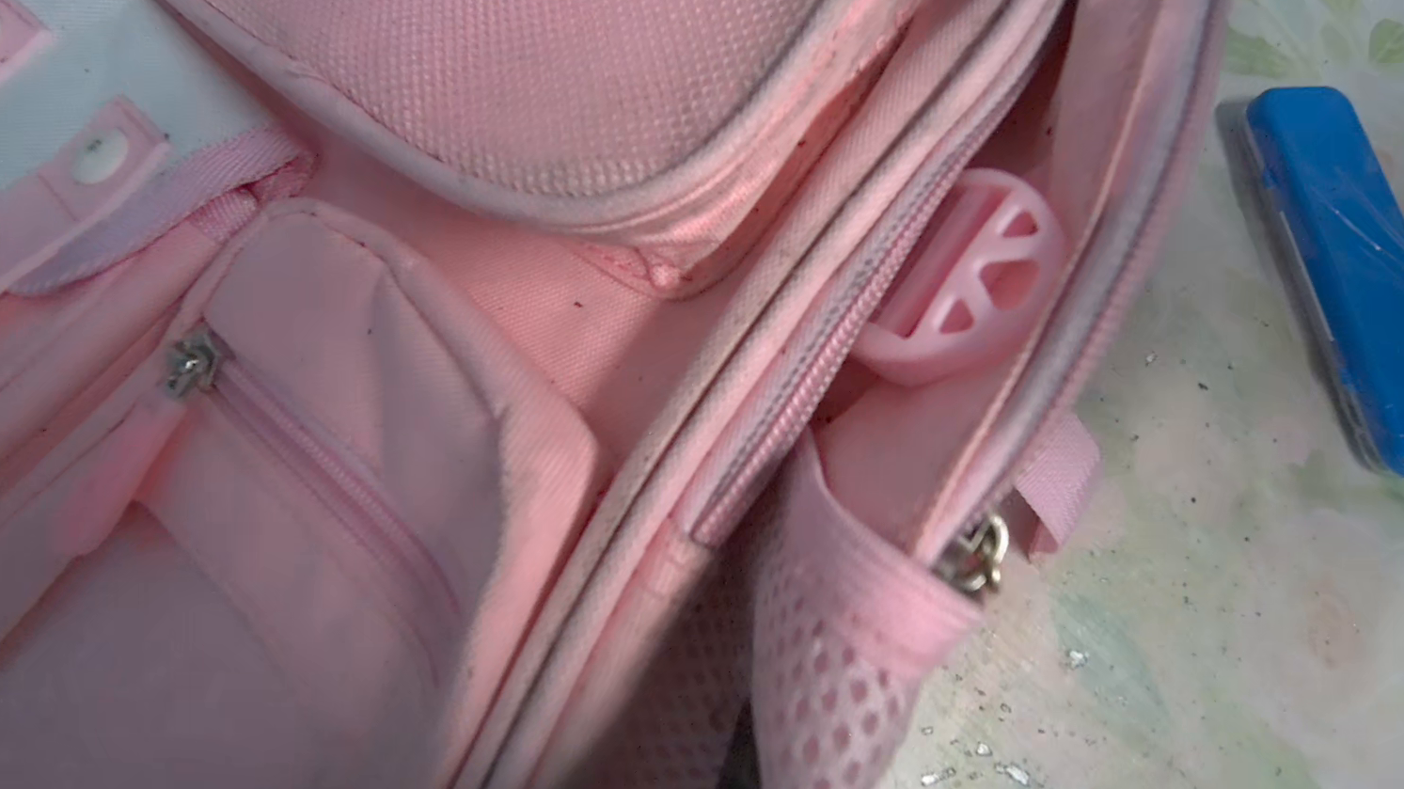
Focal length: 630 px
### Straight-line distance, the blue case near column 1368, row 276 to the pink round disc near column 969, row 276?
Approximately 10.7 in.

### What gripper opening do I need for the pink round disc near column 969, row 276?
Approximately 0.7 in.

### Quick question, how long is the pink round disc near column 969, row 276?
Approximately 1.1 in.

